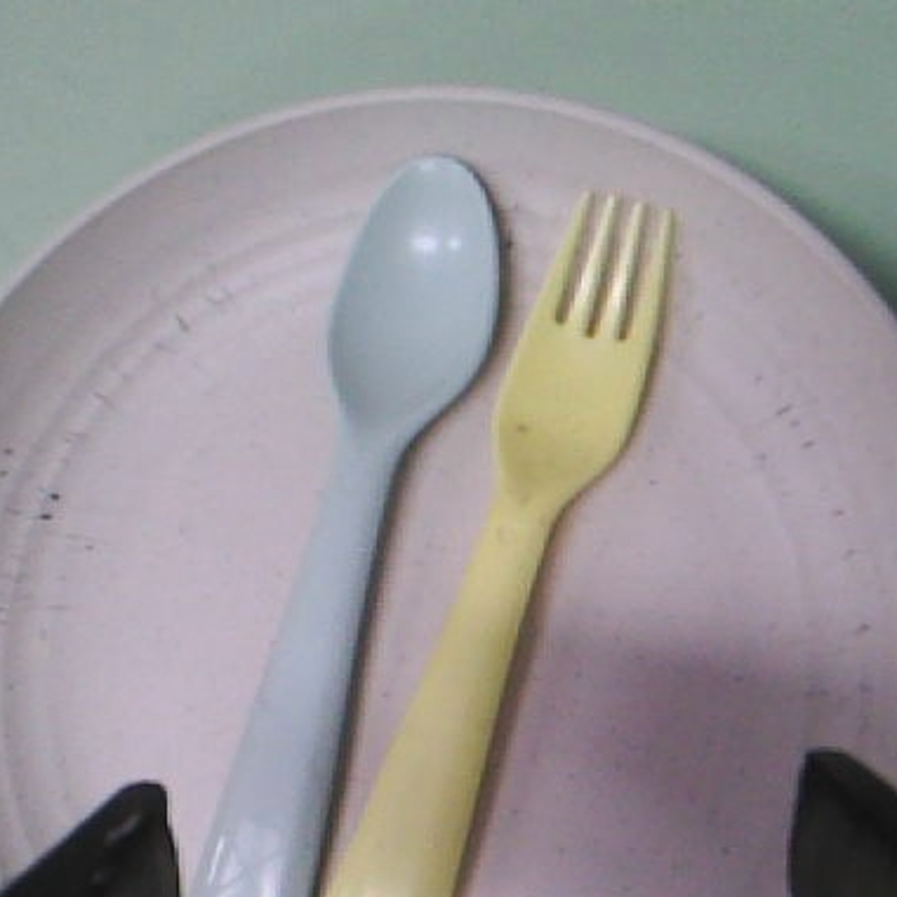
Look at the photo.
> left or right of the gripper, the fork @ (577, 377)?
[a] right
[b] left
[a]
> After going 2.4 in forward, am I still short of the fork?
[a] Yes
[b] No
[a]
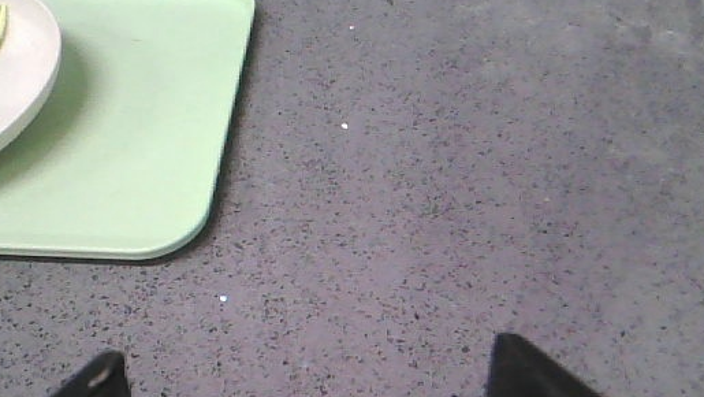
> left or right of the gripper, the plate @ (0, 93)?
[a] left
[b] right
[a]
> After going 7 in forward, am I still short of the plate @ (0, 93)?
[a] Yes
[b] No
[a]
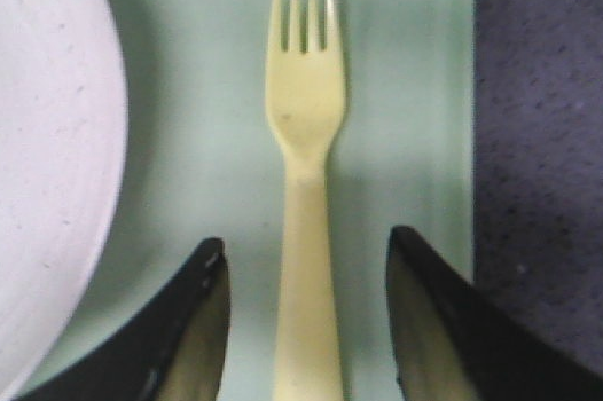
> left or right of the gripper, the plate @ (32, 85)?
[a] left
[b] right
[a]
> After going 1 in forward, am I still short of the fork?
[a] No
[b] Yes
[b]
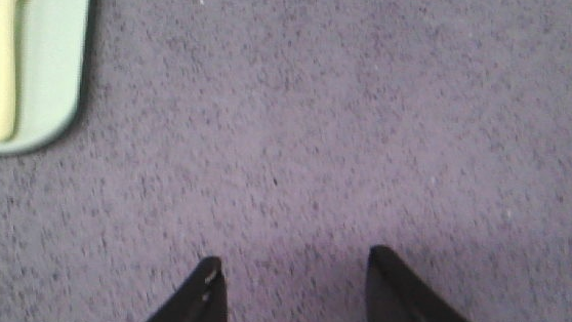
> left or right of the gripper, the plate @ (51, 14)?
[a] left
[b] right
[a]
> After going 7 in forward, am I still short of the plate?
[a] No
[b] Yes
[b]
